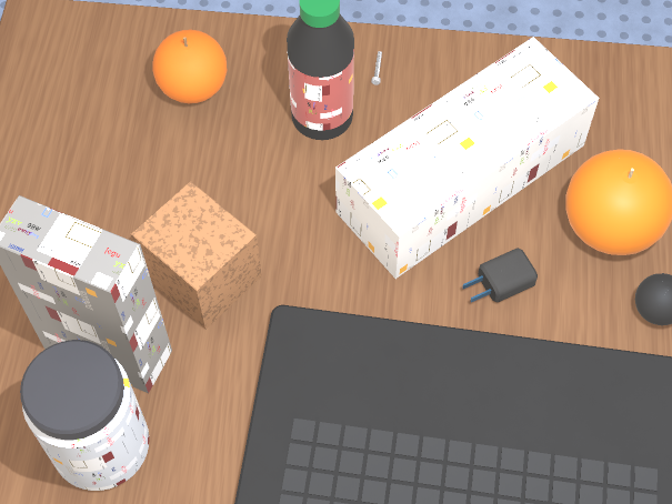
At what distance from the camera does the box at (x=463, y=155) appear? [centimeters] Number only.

93.5

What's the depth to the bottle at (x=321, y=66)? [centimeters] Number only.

93.5

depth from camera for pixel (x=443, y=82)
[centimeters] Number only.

105.4

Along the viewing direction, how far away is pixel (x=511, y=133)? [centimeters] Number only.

94.5

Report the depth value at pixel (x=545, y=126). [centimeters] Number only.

94.8

